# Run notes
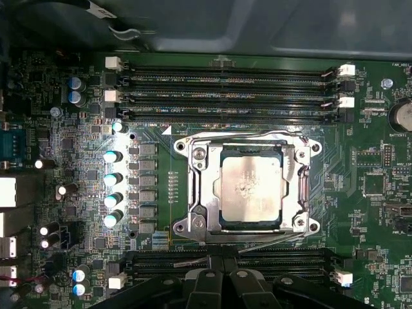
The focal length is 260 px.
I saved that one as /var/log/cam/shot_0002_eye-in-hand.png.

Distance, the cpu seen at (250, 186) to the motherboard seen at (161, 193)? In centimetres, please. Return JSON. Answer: {"estimate_cm": 6}
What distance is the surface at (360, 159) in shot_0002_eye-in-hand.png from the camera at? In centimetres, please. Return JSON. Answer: {"estimate_cm": 18}
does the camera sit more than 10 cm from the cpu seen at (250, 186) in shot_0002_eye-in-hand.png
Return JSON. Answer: {"estimate": true}
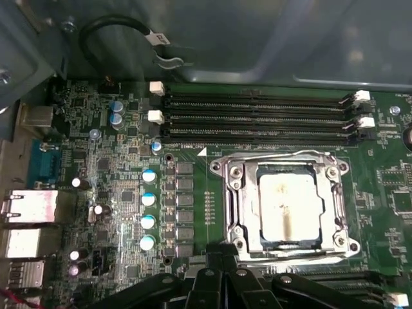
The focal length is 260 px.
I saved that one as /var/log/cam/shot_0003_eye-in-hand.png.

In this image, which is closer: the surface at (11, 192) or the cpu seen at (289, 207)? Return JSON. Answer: {"estimate": "surface at (11, 192)"}
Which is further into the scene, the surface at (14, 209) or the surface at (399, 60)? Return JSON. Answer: {"estimate": "surface at (399, 60)"}
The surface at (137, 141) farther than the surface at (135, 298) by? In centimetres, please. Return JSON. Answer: {"estimate_cm": 9}
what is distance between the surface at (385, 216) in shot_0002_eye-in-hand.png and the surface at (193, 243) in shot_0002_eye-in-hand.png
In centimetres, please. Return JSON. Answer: {"estimate_cm": 14}
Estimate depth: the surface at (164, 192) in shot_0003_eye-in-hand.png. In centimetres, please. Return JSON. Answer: {"estimate_cm": 17}
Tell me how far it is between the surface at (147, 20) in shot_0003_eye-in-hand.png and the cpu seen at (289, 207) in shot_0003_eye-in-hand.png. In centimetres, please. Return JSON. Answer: {"estimate_cm": 14}
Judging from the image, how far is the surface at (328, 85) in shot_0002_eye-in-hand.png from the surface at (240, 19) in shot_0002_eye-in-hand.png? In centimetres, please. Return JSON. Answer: {"estimate_cm": 8}
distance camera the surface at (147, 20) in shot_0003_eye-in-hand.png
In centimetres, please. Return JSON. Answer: {"estimate_cm": 14}
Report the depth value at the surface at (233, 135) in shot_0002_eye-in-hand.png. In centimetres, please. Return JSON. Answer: {"estimate_cm": 17}
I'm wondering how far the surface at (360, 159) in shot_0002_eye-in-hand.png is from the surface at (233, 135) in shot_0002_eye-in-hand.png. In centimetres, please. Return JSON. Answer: {"estimate_cm": 10}
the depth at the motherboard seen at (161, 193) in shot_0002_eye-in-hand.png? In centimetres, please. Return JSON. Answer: {"estimate_cm": 18}
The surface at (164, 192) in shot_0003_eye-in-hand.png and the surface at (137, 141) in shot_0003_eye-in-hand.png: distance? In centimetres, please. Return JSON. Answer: {"estimate_cm": 4}
